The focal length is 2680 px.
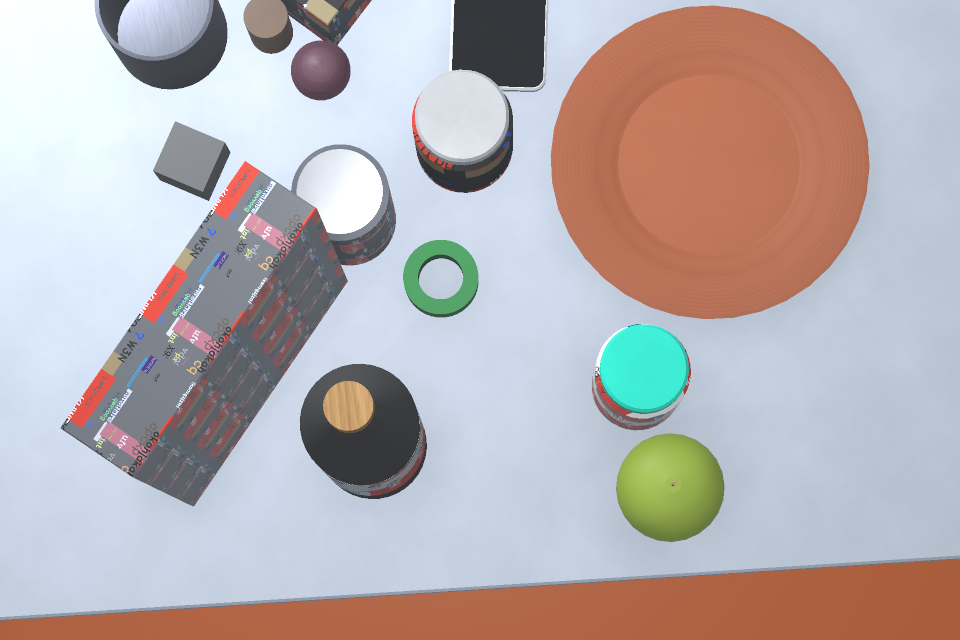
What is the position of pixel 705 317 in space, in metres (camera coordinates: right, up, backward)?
(0.159, 0.002, -1.896)

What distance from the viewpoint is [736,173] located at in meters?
1.920

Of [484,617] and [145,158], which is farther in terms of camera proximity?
[484,617]

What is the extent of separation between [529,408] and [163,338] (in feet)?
1.257

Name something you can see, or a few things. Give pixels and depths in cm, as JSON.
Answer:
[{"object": "cylinder", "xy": [268, 25], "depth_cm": 189.1}, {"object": "box", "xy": [212, 339], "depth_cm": 159.8}]

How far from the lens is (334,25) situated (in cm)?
188.5

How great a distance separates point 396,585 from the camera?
189.0 centimetres

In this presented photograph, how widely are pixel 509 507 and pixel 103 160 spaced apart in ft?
1.260

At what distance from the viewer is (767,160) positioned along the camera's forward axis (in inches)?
75.63

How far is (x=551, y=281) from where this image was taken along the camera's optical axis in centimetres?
191.6

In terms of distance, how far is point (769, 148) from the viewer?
1922 mm

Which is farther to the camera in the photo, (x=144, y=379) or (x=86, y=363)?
(x=86, y=363)

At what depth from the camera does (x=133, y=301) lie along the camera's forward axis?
1.917m

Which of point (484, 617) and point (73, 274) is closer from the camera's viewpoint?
point (73, 274)

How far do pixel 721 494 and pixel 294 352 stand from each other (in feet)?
1.034

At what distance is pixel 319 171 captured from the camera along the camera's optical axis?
5.918ft

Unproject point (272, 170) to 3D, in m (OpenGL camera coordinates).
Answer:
(-0.149, 0.107, -1.928)

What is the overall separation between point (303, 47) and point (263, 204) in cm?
32.4
